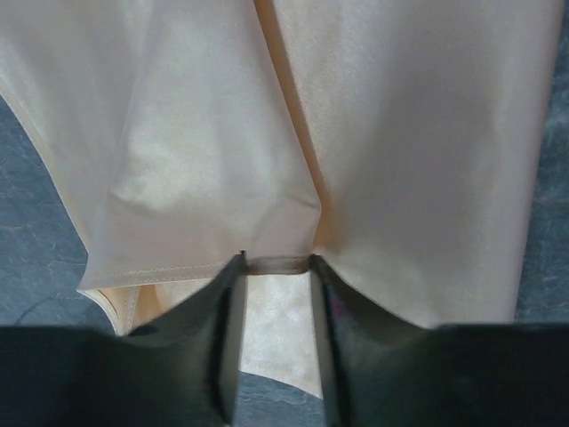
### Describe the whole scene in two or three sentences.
A large piece of pale, cream-coloured fabric with stitched edges lies partly folded on a dark blue-grey surface. Two dark gripper fingers reach in from the bottom of the view, with their tips at the hem of the fabric.

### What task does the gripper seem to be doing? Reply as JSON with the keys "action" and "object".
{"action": "grasping or folding", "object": "pale cloth"}

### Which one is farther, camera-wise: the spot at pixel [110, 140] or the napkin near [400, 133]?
the spot at pixel [110, 140]

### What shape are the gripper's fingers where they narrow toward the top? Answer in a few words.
Slim and tapered

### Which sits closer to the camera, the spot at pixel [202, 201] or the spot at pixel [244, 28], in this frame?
the spot at pixel [244, 28]

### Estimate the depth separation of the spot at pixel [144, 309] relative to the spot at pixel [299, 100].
10.2 cm

